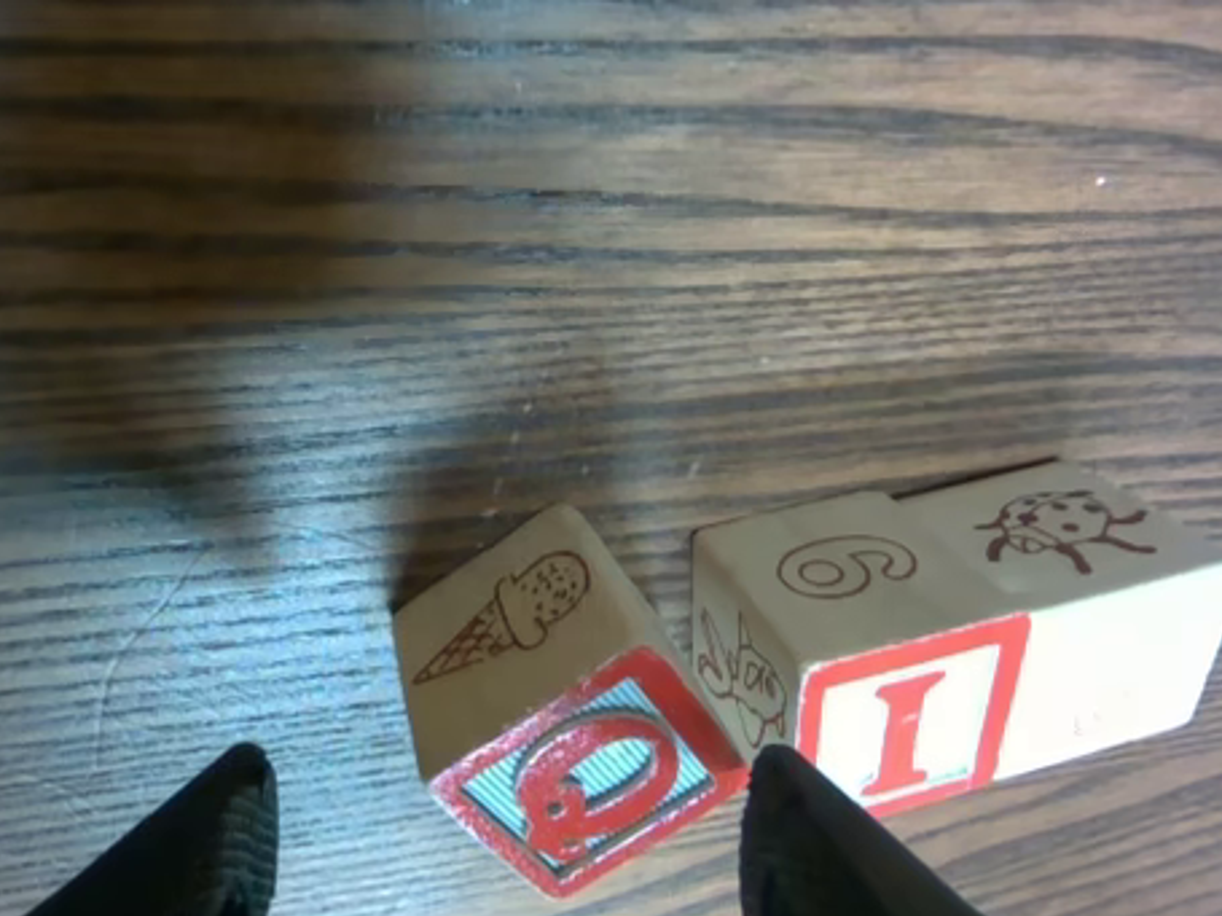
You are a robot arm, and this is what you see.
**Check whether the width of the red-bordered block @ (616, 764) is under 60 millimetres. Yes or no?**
yes

